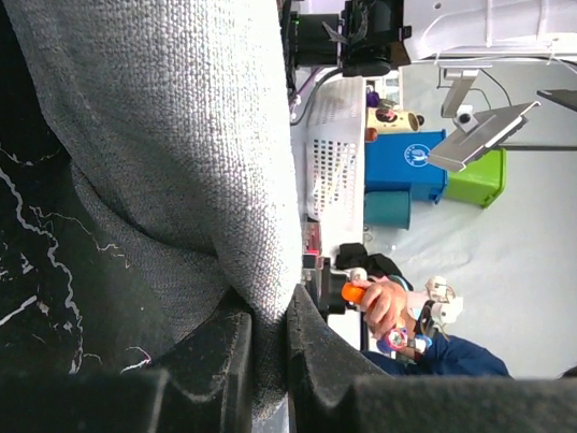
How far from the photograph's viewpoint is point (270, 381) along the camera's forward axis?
115mm

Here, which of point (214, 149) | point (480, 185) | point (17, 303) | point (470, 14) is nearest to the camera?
point (214, 149)

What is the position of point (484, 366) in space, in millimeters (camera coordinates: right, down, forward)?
(433, 333, 1020)

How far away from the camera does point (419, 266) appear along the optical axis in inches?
115.82

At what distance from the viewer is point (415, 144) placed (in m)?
2.971

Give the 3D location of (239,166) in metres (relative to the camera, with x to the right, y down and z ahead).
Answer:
(-0.010, -0.011, 0.099)

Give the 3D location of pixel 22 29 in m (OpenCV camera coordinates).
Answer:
(-0.054, -0.038, 0.094)

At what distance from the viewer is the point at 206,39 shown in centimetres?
8.8

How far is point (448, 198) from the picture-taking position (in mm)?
3086

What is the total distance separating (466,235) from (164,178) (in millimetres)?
3113

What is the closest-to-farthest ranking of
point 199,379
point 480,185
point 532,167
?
1. point 199,379
2. point 480,185
3. point 532,167

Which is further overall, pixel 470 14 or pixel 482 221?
pixel 482 221

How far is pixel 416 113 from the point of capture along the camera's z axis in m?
3.467

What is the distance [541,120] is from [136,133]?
12.135 feet

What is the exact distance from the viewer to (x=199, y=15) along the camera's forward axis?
0.087m

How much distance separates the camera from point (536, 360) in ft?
8.738

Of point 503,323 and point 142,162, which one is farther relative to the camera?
point 503,323

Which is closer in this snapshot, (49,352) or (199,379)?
(199,379)

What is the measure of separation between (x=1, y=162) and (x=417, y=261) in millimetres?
2991

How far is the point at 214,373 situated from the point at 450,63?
941mm

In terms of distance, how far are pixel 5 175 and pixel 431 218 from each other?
3.110 m

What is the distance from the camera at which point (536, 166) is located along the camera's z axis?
313.3cm

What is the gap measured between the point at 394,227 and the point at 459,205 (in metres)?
0.457
